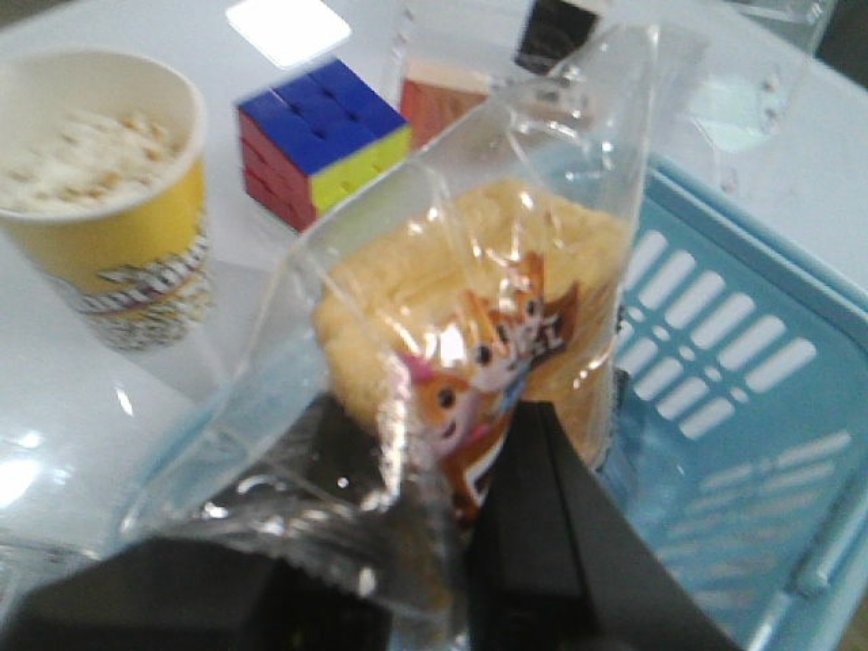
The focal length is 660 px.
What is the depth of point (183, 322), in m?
0.45
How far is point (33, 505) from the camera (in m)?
0.41
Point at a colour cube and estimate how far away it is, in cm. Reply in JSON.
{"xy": [320, 134], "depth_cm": 46.1}
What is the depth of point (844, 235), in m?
0.58
